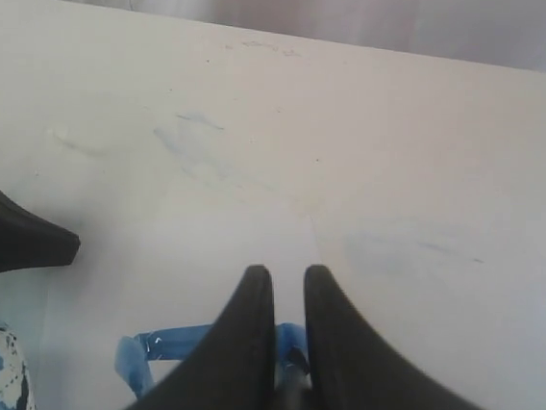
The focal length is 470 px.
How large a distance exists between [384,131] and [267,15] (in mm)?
288

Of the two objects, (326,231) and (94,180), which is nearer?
(326,231)

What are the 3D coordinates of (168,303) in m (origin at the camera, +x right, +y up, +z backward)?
(-0.079, -0.074, -0.367)

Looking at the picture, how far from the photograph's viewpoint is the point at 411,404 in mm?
64

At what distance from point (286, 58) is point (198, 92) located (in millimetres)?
116

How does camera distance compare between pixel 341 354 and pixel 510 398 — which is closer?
pixel 341 354

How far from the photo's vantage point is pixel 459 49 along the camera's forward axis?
24.57 inches

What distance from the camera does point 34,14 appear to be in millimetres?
603

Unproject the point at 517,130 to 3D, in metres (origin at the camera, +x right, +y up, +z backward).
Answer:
(0.247, 0.076, -0.477)

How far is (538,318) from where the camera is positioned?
0.36m

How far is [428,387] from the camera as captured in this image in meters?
0.07

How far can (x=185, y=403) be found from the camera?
67 millimetres

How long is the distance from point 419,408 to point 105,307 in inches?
13.35

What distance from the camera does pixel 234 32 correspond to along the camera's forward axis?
0.58 m

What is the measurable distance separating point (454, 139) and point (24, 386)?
41.4cm

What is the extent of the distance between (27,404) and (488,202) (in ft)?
1.26

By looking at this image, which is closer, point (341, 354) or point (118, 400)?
point (341, 354)

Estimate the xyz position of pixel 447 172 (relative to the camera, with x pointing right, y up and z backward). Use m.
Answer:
(0.164, 0.030, -0.443)

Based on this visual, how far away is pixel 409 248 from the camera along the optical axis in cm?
39.5

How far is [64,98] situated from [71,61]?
0.218 feet

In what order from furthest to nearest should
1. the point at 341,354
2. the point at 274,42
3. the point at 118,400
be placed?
the point at 274,42 > the point at 118,400 > the point at 341,354

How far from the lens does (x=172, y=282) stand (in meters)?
0.38

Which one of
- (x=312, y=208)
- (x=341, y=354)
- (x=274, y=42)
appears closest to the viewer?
(x=341, y=354)
